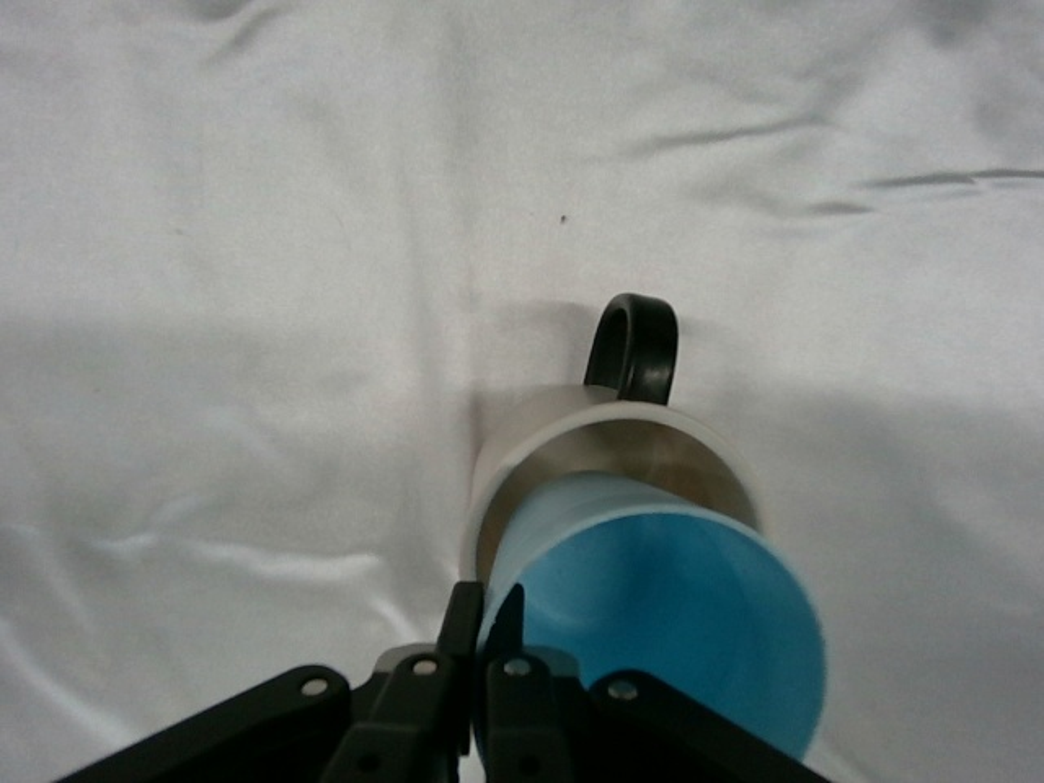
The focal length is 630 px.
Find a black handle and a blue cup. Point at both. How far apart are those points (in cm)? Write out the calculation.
Black handle: pixel (637, 335), depth ~ 19.4 cm
Blue cup: pixel (640, 578), depth ~ 20.5 cm
Offset across the image ~ 7.8 cm
Depth offset = 20.5 - 19.4 = 1.1 cm
Distance = sqrt(offset across the image**2 + depth offset**2) = sqrt(7.8**2 + 1.1**2) = 7.9 cm
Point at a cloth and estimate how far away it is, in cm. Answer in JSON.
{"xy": [310, 235], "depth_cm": 24.7}
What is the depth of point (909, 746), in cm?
29.6
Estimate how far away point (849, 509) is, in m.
0.280
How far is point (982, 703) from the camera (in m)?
0.296
